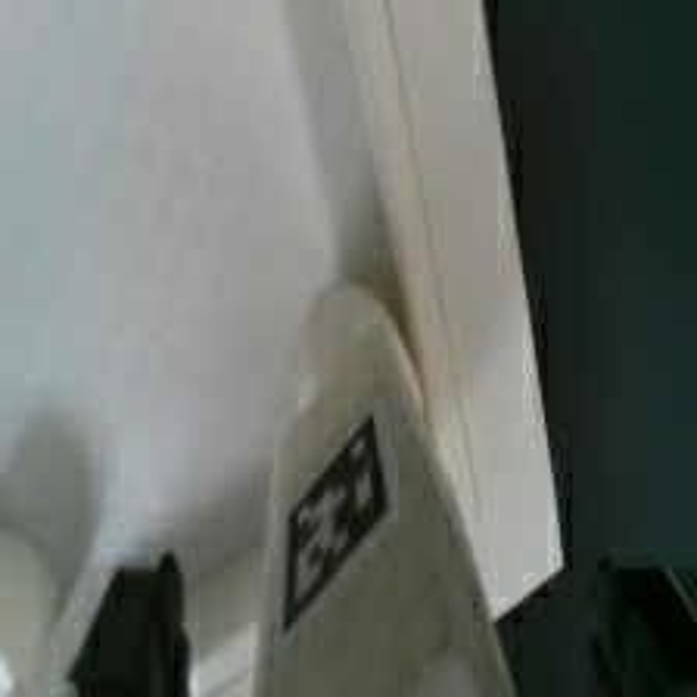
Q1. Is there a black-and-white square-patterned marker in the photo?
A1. Yes, there is one.

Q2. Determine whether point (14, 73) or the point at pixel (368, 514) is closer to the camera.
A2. the point at pixel (368, 514)

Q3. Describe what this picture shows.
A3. A pale, tapered piece with a black-and-white patterned tag rests against a long off-white edge beside a light grey surface, with a dark area on the right and black gripper tips at the bottom.

